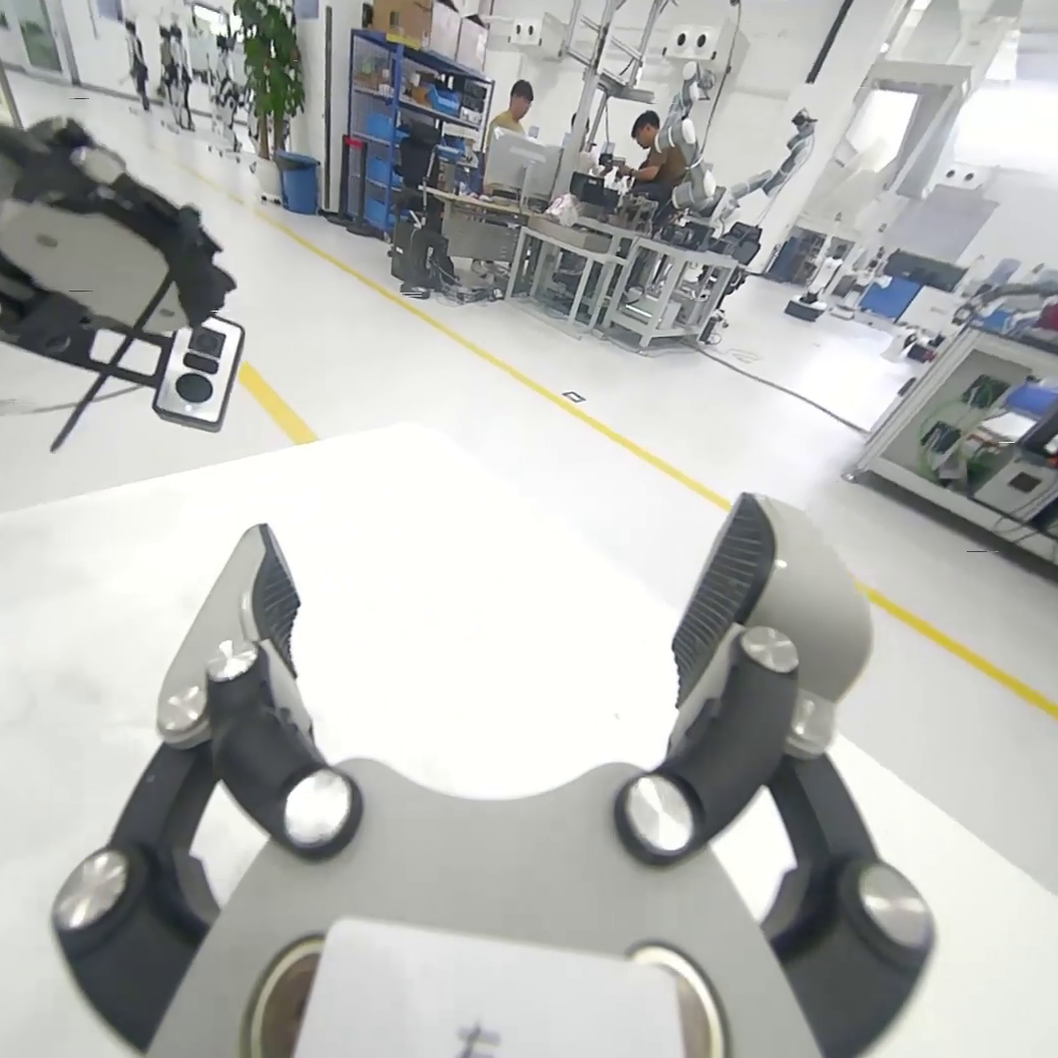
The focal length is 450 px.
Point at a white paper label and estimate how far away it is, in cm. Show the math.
Location: (394, 990)
Edges: (313, 988), (674, 988)
Size in pixels = 674 - 313 = 361 px
Actual size ~ 3.4 cm
Distance from the camera = focal length * actual size / size in pixels = 450 * 3.4 / 361 = 4.2 cm
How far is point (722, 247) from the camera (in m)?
3.85
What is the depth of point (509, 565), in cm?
54.2
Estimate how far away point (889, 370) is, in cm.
486.0
